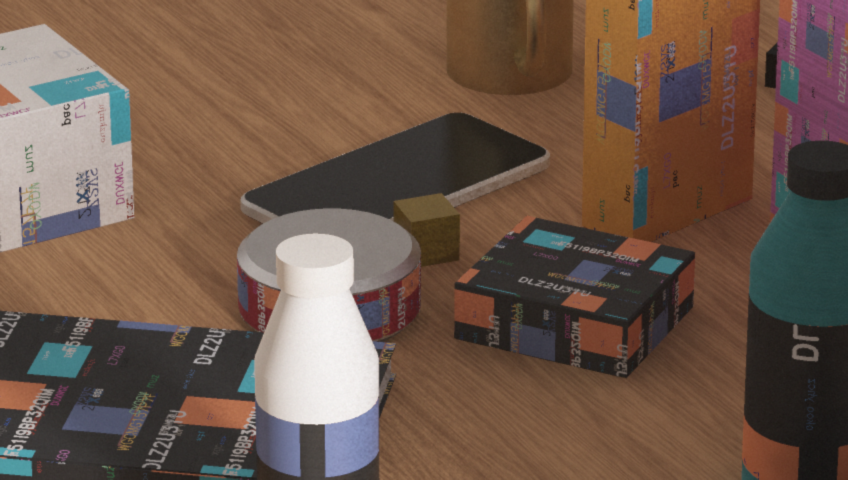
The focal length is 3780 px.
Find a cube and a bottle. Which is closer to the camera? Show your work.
Cube: at (431, 227), depth ≈ 179.3 cm
Bottle: at (316, 371), depth ≈ 146.5 cm
Depths: 146.5 < 179.3
Closer to the camera: bottle
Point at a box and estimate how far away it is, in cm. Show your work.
Pixel: (574, 296)
Opposite edges: (465, 273), (681, 319)
Apparent size = √((681 - 465)² + (319 - 273)²) = 221 px
Physical size ≈ 10.3 cm
Depth = focal length × physical size / apparent size = 3780 × 10.3 / 221 = 176.2 cm
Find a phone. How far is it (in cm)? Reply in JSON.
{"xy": [406, 170], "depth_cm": 187.7}
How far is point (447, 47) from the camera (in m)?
2.00
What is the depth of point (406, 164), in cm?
188.3
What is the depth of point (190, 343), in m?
1.70
